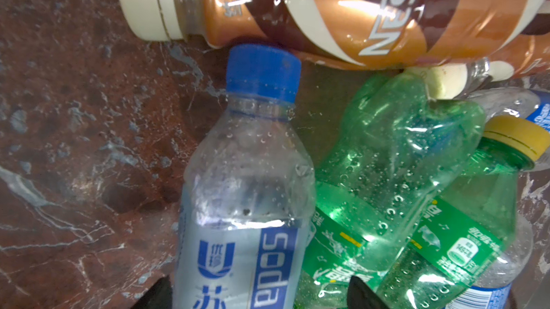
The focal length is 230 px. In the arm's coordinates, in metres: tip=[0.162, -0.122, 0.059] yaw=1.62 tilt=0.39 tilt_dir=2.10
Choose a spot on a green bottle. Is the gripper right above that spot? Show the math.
Green bottle: pixel (464, 232)
Spot straight below the gripper: (257, 293)
Error right in the image: about 0.119 m
Error up in the image: about 0.003 m
Image right, in the arm's axes = (cos(yaw), sin(yaw)) = (cos(1.62), sin(1.62)) = (-0.049, 0.999)
Image up, in the arm's axes = (-sin(yaw), cos(yaw)) = (-0.999, -0.049)
Move = error right * image right + error up * image up = 0.119 * (-0.049, 0.999) + 0.003 * (-0.999, -0.049) = (-0.009, 0.119) m
New position = tip + move = (0.162, -0.122) + (-0.009, 0.119) = (0.153, -0.003) m
Distance to move = sqrt((-0.009)^2 + 0.119^2) = 0.119 m
Lined up (within 0.02 m)? 0.119 >= 0.02, so no
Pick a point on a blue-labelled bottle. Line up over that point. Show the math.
Blue-labelled bottle: pixel (247, 208)
Spot straight below the gripper: (257, 293)
Error right in the image: about -0.002 m
Error up in the image: about 0.034 m
Image right, in the arm's axes = (cos(yaw), sin(yaw)) = (cos(1.62), sin(1.62)) = (-0.049, 0.999)
Image up, in the arm's axes = (-sin(yaw), cos(yaw)) = (-0.999, -0.049)
Move = error right * image right + error up * image up = -0.002 * (-0.049, 0.999) + 0.034 * (-0.999, -0.049) = (-0.034, -0.004) m
New position = tip + move = (0.162, -0.122) + (-0.034, -0.004) = (0.128, -0.126) m
Distance to move = sqrt((-0.034)^2 + (-0.004)^2) = 0.034 m
Lined up before moving (within 0.02 m)? 0.034 >= 0.02, so no
